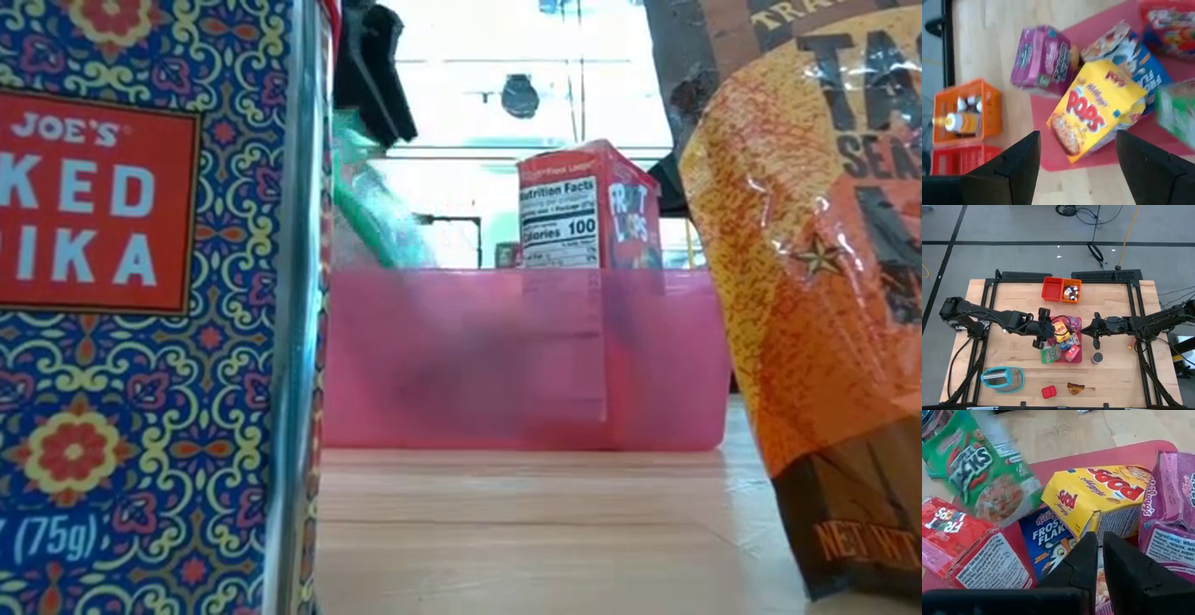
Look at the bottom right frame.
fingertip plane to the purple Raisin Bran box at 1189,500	1.1 inches
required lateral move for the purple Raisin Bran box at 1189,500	right
